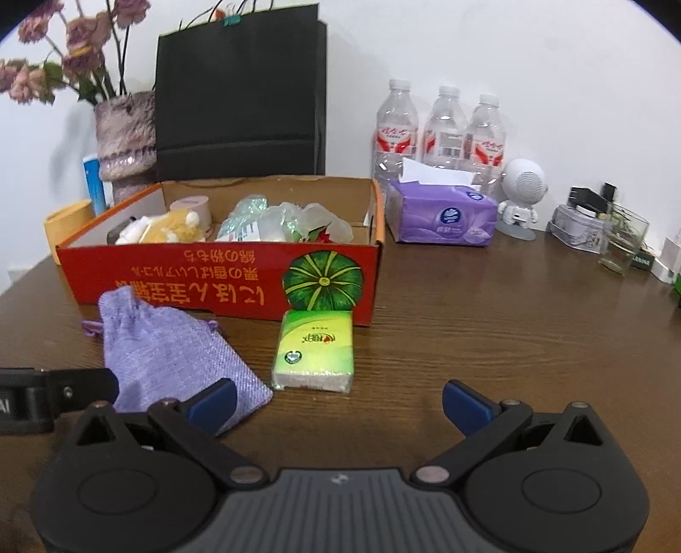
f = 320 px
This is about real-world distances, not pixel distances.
### Can you measure the spot at pixel (179, 97) to the spot at pixel (285, 178)?
The spot at pixel (285, 178) lies at a distance from the spot at pixel (179, 97) of about 20.9 centimeters.

### I'd like the distance from the camera to the spot at pixel (285, 178).
The depth of the spot at pixel (285, 178) is 39.0 centimeters.

### Please compare the spot at pixel (410, 363) and the spot at pixel (502, 61) and say which is nearer to the camera.
Weighing the spot at pixel (410, 363) against the spot at pixel (502, 61) for camera distance, the nearer is the spot at pixel (410, 363).

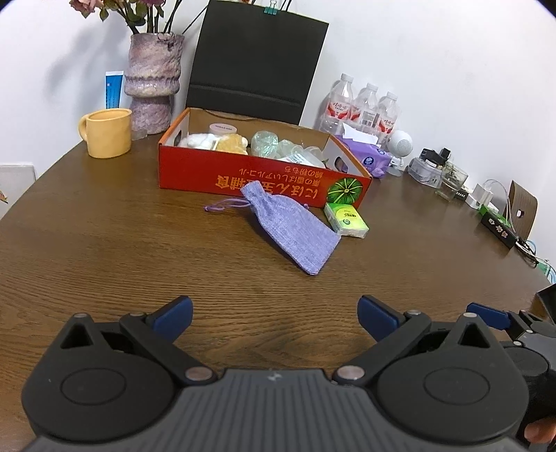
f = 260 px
### Can you measure the spot at pixel (376, 78) to the spot at pixel (186, 109)?
The spot at pixel (186, 109) lies at a distance from the spot at pixel (376, 78) of about 50.3 centimeters.

### I'd like the distance from the camera to the spot at pixel (186, 109).
The depth of the spot at pixel (186, 109) is 45.8 centimeters.

### Please compare the spot at pixel (159, 227) and the spot at pixel (212, 313) and say which is nearer to the camera.
Weighing the spot at pixel (159, 227) against the spot at pixel (212, 313) for camera distance, the nearer is the spot at pixel (212, 313).

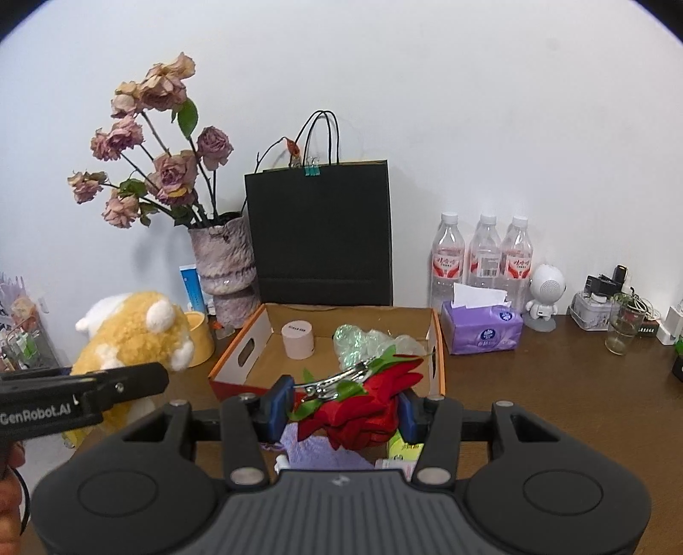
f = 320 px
### Can you measure the spot at pixel (239, 258) to the spot at pixel (427, 180)?
The spot at pixel (427, 180) lies at a distance from the spot at pixel (239, 258) of about 39.6 centimeters.

### I'd like the distance from the camera to the spot at pixel (245, 54).
The depth of the spot at pixel (245, 54) is 47.5 centimeters.

### Please compare the spot at pixel (538, 259) and the spot at pixel (496, 88) and say which is nearer to the camera.
Weighing the spot at pixel (538, 259) against the spot at pixel (496, 88) for camera distance, the nearer is the spot at pixel (496, 88).

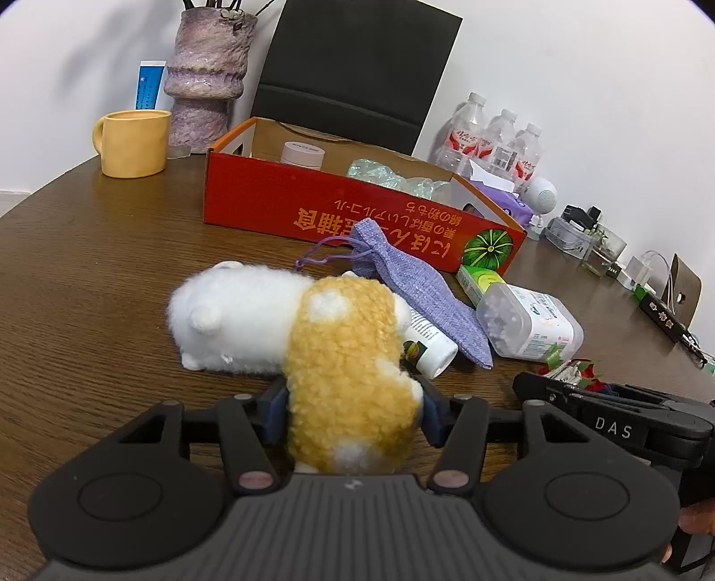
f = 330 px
### Can you measure the spot at pixel (155, 218) to the spot at pixel (450, 476)?
The spot at pixel (450, 476) lies at a distance from the spot at pixel (155, 218) of about 30.7 centimeters.

### I'd like the distance from the camera to the spot at pixel (450, 476).
The depth of the spot at pixel (450, 476) is 6.1 centimeters.

### Please compare the spot at pixel (471, 385) and the spot at pixel (155, 218) and say which is nearer to the camera.
Weighing the spot at pixel (471, 385) against the spot at pixel (155, 218) for camera distance, the nearer is the spot at pixel (471, 385).

